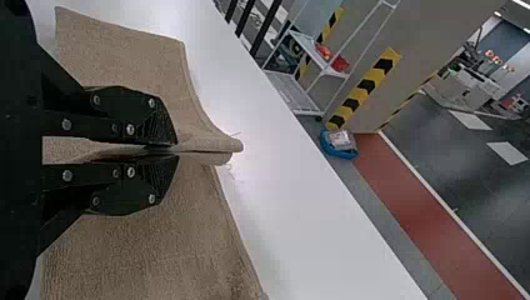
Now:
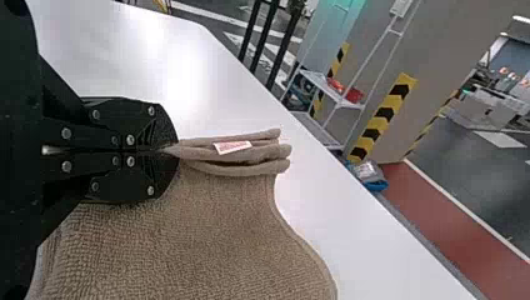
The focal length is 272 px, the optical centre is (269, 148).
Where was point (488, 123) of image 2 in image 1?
[463, 103]
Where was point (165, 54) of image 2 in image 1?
[157, 12]
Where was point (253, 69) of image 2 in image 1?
[242, 23]
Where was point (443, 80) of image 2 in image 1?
[426, 59]
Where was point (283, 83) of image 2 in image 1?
[272, 41]
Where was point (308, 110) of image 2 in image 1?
[293, 73]
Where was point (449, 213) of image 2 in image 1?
[409, 184]
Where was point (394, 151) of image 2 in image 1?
[370, 123]
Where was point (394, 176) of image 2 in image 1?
[366, 147]
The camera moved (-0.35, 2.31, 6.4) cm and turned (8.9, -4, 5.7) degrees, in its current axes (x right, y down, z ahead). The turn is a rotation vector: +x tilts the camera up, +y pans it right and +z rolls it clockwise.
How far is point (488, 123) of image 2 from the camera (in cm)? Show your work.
Match in image 1: (463, 103)
Lens distortion: small
Without the rotation = (463, 103) rotated by (-8.9, 4, -5.7) degrees = (485, 124)
Shift in x = 485 − 488 = -3 px, too small to triangulate
Depth ≈ 621.3 cm
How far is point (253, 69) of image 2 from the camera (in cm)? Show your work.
Match in image 1: (242, 23)
Lens distortion: small
Without the rotation = (242, 23) rotated by (-8.9, 4, -5.7) degrees = (253, 74)
Shift in y = 74 − 69 = 5 px, too small to triangulate
Depth ≈ 251.7 cm
